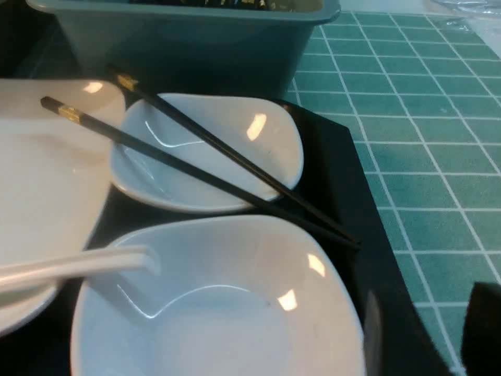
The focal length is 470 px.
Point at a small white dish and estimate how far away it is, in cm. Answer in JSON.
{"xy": [244, 312], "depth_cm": 25.1}
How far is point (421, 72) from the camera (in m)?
0.498
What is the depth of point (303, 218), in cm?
27.2
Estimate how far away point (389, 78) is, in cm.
48.2
